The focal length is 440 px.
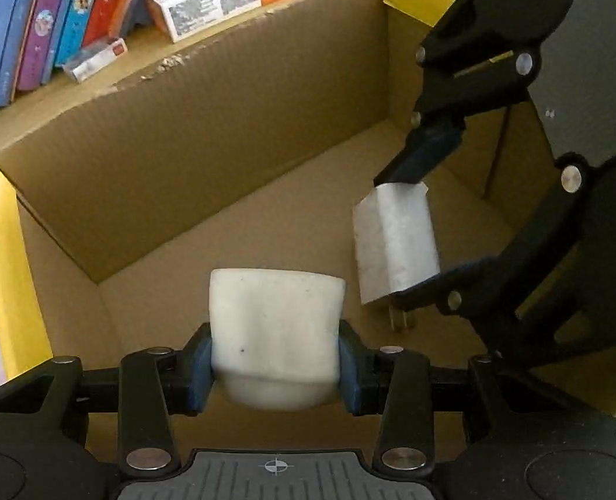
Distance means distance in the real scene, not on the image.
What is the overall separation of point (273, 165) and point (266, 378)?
166 mm

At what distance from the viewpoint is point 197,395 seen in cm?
10.1

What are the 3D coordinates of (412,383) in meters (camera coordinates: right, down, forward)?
(0.022, 0.028, 0.088)

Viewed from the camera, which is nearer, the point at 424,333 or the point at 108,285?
the point at 424,333

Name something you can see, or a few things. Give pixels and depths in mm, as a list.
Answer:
- cardboard box [218,149]: 230 mm
- wooden shelf [137,54]: 321 mm
- soft white foam block [277,331]: 134 mm
- white plastic charger [393,244]: 185 mm

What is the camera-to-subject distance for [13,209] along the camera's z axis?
0.158 meters

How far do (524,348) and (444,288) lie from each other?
4.4 centimetres

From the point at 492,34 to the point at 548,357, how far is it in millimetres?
103

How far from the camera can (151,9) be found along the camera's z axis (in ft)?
1.046

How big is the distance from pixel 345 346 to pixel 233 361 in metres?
0.035

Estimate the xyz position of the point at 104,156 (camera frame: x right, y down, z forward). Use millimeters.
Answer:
(-97, -44, 189)

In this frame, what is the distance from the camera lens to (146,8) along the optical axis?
327 mm

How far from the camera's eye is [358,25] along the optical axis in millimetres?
221

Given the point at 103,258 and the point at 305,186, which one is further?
the point at 305,186

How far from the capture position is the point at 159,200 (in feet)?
0.758

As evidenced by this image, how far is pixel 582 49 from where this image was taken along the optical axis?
0.094m

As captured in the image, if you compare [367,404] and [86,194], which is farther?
[86,194]

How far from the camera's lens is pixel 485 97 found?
0.133m
